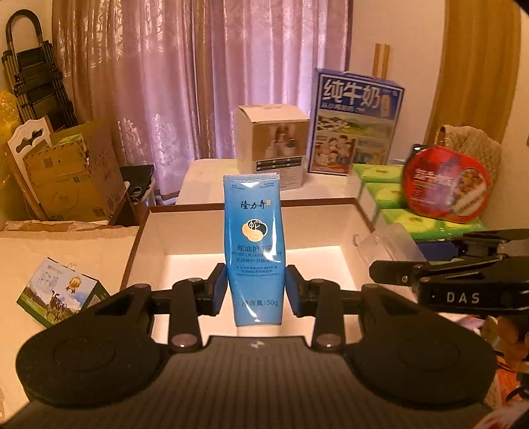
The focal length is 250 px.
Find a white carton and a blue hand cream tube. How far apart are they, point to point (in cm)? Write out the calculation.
White carton: at (270, 133), depth ≈ 49.4 cm
Blue hand cream tube: at (254, 242), depth ≈ 16.0 cm
Difference across the image ≈ 18.2 cm
Depth difference = 49.4 - 16.0 = 33.4 cm
Straight-line distance = √(difference across the image² + depth difference²) = √(18.2² + 33.4²) = 38.0 cm
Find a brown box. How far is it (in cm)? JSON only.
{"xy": [74, 186], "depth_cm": 84.5}
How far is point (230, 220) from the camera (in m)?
0.167
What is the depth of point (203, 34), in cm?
104.0
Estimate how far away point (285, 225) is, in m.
0.411
